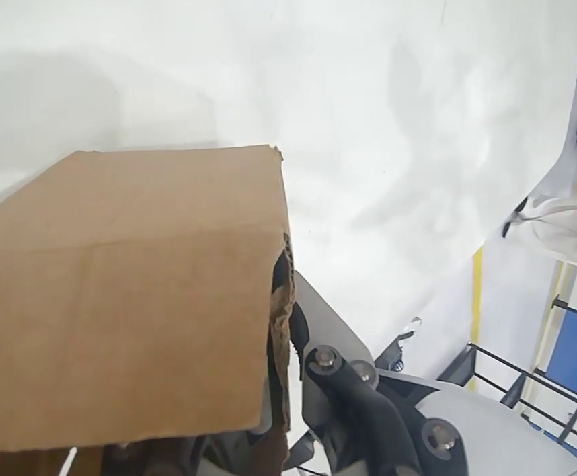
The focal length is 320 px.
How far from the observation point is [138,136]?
147mm

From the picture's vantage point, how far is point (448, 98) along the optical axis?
28.9 cm

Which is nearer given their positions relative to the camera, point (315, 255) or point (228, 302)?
point (228, 302)

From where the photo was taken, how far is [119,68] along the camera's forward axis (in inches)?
5.37

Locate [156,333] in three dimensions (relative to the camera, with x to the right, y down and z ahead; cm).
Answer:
(-2.6, 1.9, 6.1)

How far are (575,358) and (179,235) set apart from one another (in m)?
5.022

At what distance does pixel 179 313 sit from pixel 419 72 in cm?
26.6

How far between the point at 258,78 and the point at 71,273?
0.465ft

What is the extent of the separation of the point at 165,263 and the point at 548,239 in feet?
7.715

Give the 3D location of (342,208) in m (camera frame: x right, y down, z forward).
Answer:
(0.041, -0.022, 0.246)

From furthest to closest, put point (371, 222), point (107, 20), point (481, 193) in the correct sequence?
point (481, 193), point (371, 222), point (107, 20)

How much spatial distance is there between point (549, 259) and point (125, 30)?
11.895 feet

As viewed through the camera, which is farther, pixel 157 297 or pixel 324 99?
pixel 324 99

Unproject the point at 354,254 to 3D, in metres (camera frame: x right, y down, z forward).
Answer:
(0.056, 0.014, 0.274)

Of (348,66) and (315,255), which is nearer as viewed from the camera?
(348,66)

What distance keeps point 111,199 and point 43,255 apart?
28mm

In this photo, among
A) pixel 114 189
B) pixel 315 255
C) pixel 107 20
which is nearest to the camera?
pixel 114 189

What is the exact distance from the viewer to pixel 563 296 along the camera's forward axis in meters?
3.348

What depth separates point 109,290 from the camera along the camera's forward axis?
0.225ft

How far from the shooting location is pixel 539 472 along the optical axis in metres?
0.328

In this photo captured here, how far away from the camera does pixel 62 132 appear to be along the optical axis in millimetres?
130

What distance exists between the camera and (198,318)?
6.4 centimetres

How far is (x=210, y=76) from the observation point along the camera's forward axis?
0.527 ft
